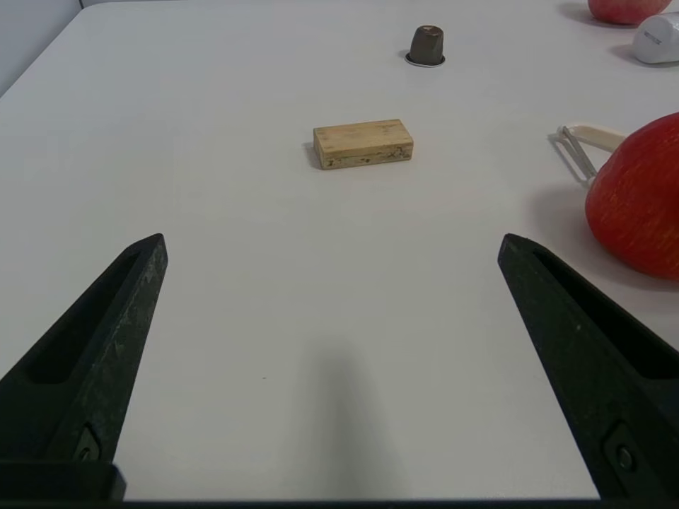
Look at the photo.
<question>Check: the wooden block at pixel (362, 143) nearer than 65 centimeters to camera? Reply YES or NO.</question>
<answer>YES</answer>
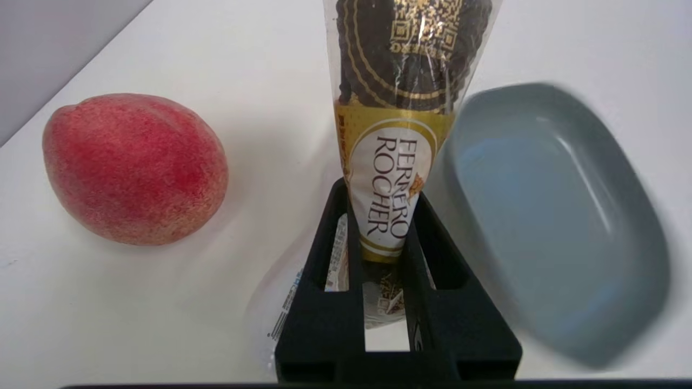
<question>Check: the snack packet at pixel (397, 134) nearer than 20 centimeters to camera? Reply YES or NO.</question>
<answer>YES</answer>
